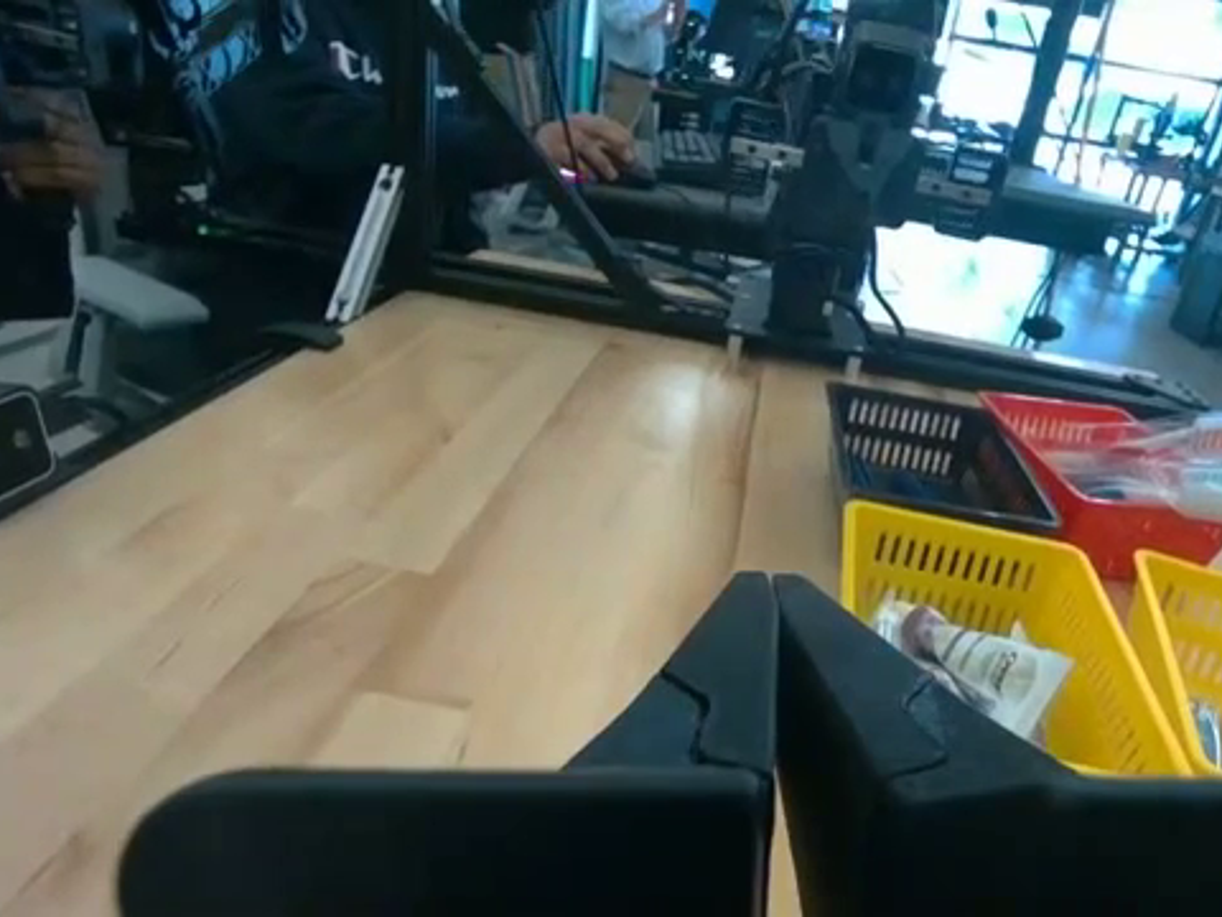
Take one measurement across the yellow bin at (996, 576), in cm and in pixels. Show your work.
Actual size ≈ 15.7 cm
Opposite edges: (852, 502), (1166, 723)
Apparent size = sqrt((1166 - 852)^2 + (723 - 502)^2) = 384 px
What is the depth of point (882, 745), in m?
0.062
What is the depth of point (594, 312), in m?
0.751
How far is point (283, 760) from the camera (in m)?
0.282
